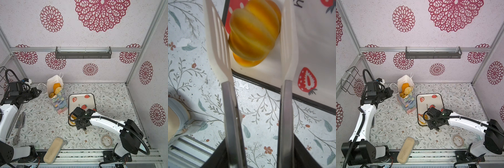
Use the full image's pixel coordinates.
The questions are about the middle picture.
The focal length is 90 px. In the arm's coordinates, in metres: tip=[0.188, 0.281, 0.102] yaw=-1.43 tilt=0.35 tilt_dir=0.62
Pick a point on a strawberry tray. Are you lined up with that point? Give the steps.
Strawberry tray: pixel (331, 58)
Where the gripper would land: (267, 102)
Offset right in the image ≈ 0.100 m
Offset up in the image ≈ 0.075 m
Image right, in the arm's axes = (cos(yaw), sin(yaw)) = (cos(-1.43), sin(-1.43)) = (0.140, -0.990)
Image up, in the arm's axes = (-sin(yaw), cos(yaw)) = (0.990, 0.140)
Move = offset right × image right + offset up × image up = 0.100 × (0.140, -0.990) + 0.075 × (0.990, 0.140) = (0.088, -0.089) m
New position = tip + move = (0.188, 0.281) + (0.088, -0.089) = (0.276, 0.192) m
Distance to move = √(0.088² + (-0.089)²) = 0.125 m
Lined up (within 0.02 m)? 0.125 ≥ 0.02, so no
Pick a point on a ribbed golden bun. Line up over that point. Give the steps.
Ribbed golden bun: pixel (253, 33)
Where the gripper would land: (267, 102)
Offset right in the image ≈ -0.011 m
Offset up in the image ≈ 0.099 m
Image right, in the arm's axes = (cos(yaw), sin(yaw)) = (cos(-1.43), sin(-1.43)) = (0.140, -0.990)
Image up, in the arm's axes = (-sin(yaw), cos(yaw)) = (0.990, 0.140)
Move = offset right × image right + offset up × image up = -0.011 × (0.140, -0.990) + 0.099 × (0.990, 0.140) = (0.096, 0.025) m
New position = tip + move = (0.188, 0.281) + (0.096, 0.025) = (0.284, 0.306) m
Distance to move = √(0.096² + 0.025²) = 0.099 m
Lined up before moving (within 0.02 m)? 0.099 ≥ 0.02, so no
